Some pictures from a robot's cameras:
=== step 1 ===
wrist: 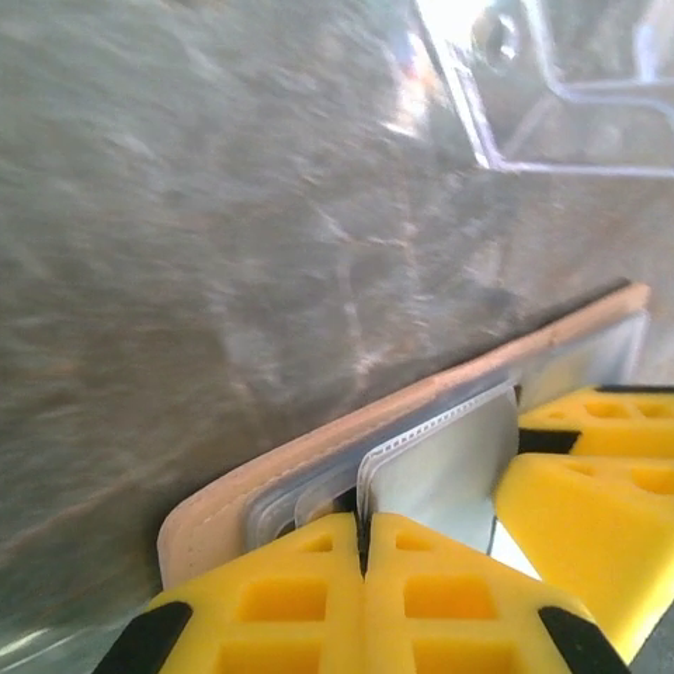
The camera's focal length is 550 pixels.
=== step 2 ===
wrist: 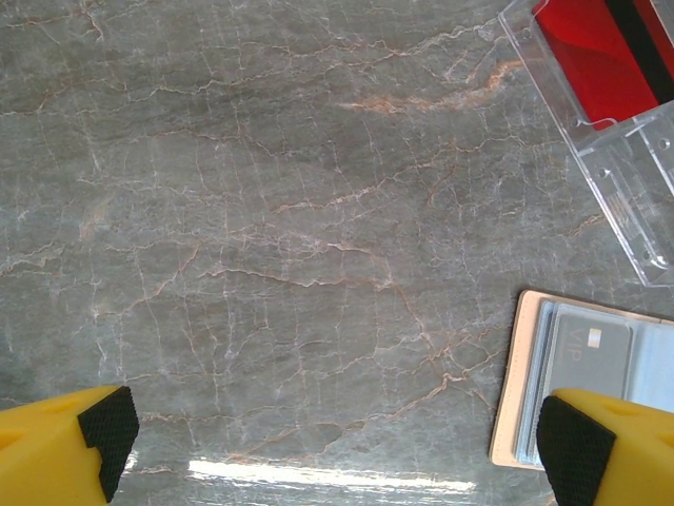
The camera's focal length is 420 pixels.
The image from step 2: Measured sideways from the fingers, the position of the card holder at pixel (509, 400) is ten centimetres to the right.
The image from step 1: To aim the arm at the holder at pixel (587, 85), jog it five centimetres to the right and seven centimetres up.
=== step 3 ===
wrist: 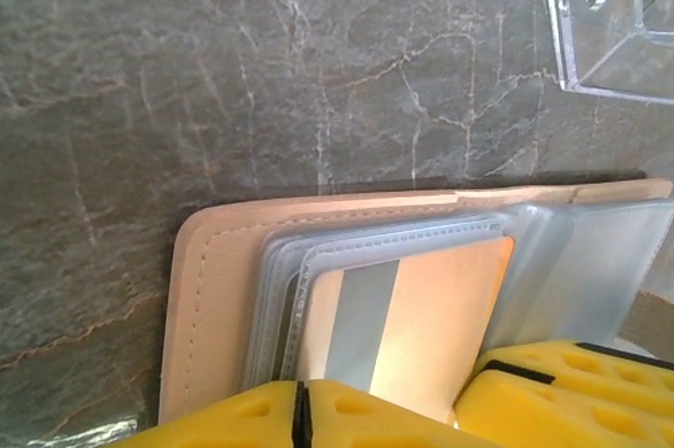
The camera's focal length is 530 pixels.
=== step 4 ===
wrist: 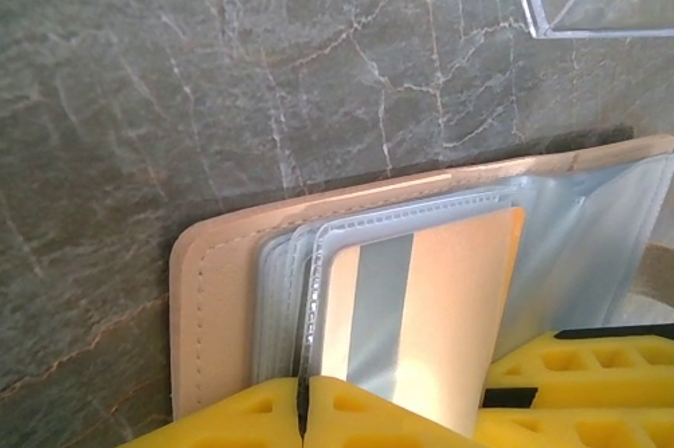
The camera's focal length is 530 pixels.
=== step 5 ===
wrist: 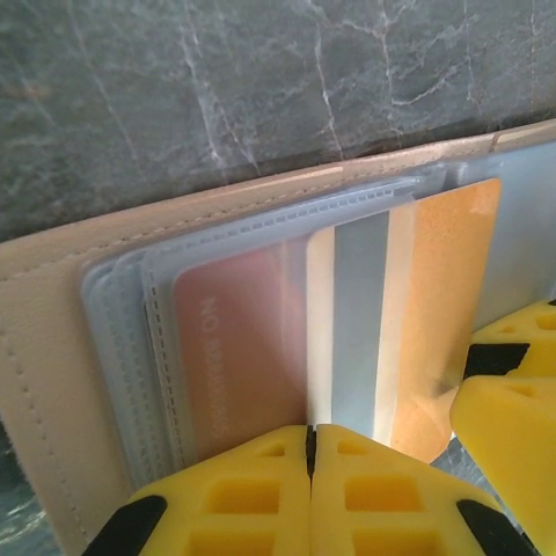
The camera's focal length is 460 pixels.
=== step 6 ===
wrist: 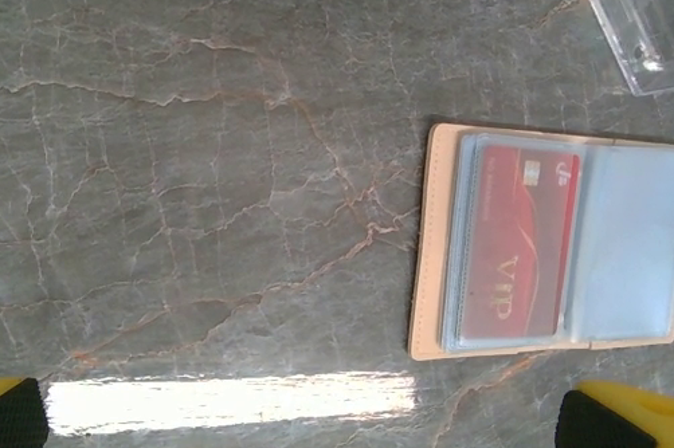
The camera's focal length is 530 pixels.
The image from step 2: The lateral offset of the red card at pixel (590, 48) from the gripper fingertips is fourteen centimetres to the right.
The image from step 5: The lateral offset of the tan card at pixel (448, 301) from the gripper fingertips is three centimetres to the right.
